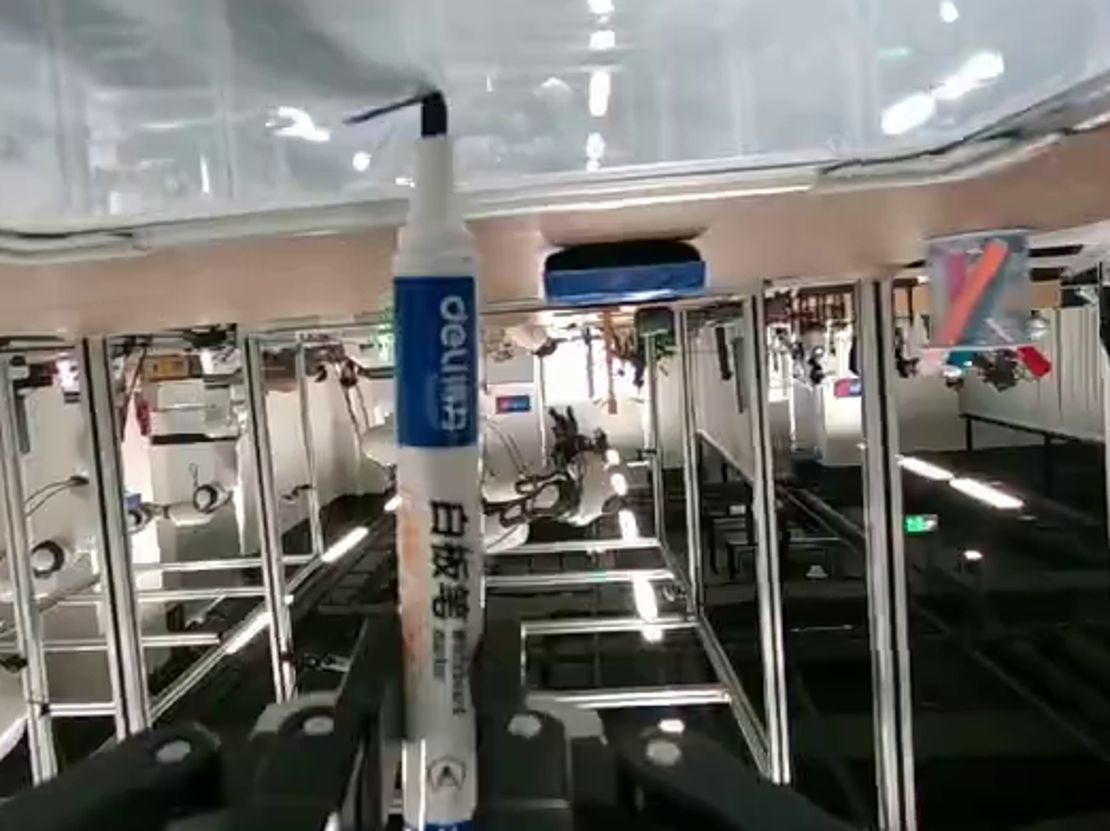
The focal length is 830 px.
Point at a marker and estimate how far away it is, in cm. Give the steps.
Position in the image: (436, 260)
Edge pixels: (399, 484), (480, 482)
Size in pixels = √((480 − 399)² + (484 − 482)²) = 81 px
True size ≈ 1.3 cm
Depth = focal length × true size / size in pixels = 830 × 1.3 / 81 = 13.3 cm
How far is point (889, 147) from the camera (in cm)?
22.3
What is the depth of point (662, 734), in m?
0.106
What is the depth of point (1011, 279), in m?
0.714
